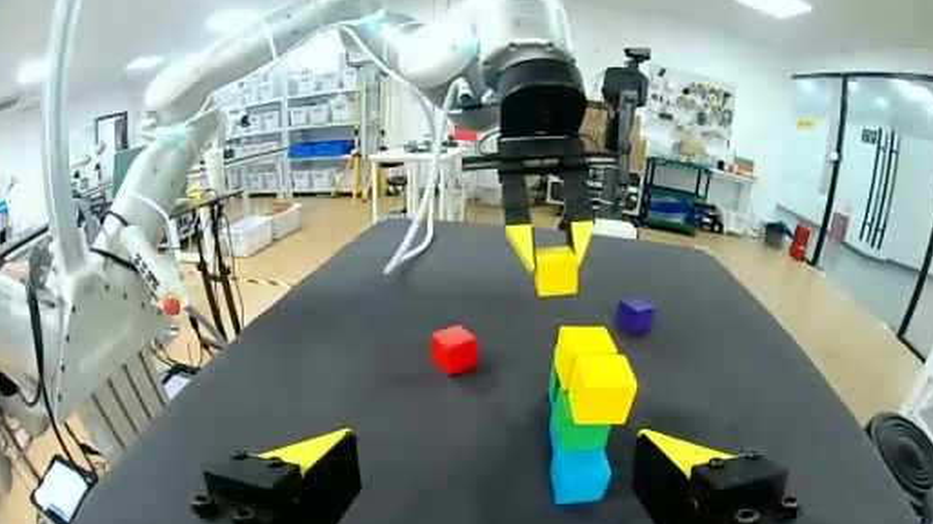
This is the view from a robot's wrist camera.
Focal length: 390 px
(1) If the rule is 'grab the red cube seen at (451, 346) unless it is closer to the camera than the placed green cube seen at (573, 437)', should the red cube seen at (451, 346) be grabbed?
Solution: yes
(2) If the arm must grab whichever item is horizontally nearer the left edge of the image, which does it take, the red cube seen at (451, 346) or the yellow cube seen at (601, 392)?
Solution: the red cube
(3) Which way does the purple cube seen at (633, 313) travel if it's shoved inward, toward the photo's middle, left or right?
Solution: left
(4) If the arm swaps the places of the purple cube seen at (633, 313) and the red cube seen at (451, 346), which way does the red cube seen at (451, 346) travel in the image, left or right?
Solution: right
